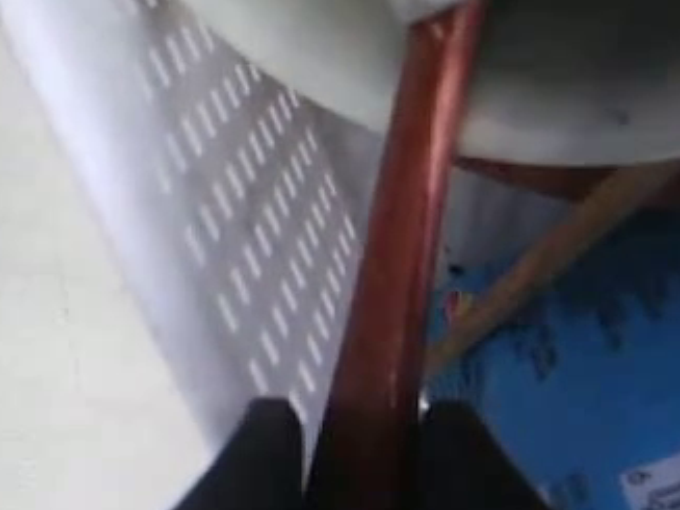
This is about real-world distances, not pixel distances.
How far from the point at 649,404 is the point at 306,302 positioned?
53 mm

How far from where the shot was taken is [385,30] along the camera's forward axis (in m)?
0.124

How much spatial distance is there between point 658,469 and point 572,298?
0.136ft

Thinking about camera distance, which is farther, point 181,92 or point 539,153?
point 181,92

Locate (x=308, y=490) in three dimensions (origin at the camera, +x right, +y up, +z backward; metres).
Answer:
(-0.003, -0.024, -0.108)

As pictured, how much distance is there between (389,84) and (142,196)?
0.107ft

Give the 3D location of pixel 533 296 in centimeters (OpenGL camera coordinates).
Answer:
(3.1, -0.7, -16.7)

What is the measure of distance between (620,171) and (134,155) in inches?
2.85

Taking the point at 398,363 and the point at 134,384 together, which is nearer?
the point at 398,363

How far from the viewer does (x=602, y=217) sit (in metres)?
0.152

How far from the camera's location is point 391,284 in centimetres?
11.3

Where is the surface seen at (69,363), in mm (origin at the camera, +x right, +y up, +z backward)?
(-59, -24, -226)

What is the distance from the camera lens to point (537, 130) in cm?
11.5

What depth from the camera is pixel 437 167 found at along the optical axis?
0.382 feet

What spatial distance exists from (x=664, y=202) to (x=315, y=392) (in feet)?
0.198

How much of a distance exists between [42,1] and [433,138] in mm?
45

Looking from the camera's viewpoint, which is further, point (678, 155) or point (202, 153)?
point (202, 153)

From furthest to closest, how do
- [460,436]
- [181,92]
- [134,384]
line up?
[134,384]
[181,92]
[460,436]

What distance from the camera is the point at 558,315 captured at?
0.160 m

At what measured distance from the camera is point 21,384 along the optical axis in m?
0.229

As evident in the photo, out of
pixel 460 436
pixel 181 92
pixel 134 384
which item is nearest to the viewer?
pixel 460 436

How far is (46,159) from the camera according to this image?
20.8cm

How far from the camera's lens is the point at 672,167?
0.474ft
